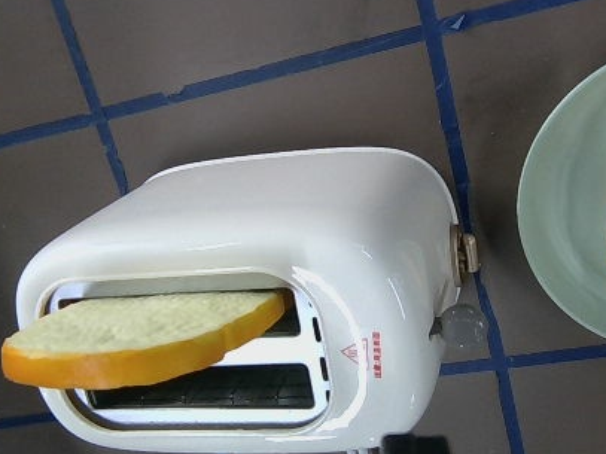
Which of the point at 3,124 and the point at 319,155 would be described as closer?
the point at 319,155

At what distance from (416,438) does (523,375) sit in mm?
356

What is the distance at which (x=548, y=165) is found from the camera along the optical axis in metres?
0.407

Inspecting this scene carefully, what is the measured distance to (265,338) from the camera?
340mm

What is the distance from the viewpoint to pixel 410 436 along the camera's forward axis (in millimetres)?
155

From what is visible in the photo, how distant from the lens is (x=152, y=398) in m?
0.391

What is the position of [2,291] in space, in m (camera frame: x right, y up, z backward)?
(-0.246, -0.053, -0.592)

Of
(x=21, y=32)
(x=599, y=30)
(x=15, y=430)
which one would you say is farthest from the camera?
(x=15, y=430)

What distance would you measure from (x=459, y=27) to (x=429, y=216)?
4.82 inches

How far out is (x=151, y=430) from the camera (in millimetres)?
377

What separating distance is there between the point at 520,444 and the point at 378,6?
32.8 centimetres

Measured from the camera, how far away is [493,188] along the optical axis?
439 millimetres

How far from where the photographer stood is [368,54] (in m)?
0.433

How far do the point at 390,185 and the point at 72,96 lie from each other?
258mm

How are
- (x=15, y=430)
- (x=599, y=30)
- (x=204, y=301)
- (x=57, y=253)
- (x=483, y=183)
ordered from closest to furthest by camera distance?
1. (x=204, y=301)
2. (x=57, y=253)
3. (x=599, y=30)
4. (x=483, y=183)
5. (x=15, y=430)

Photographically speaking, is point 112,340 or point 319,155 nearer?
point 112,340

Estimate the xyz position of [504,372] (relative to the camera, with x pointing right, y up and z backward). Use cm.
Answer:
(14.4, -10.5, -48.2)

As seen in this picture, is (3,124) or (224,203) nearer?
(224,203)

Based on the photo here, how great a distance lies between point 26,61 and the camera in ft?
1.660

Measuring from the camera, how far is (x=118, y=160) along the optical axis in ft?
1.682

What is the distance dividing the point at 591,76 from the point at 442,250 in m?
0.130

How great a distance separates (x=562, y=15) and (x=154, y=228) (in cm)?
26.1

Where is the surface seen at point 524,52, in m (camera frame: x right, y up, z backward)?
(0.134, 0.105, -0.405)
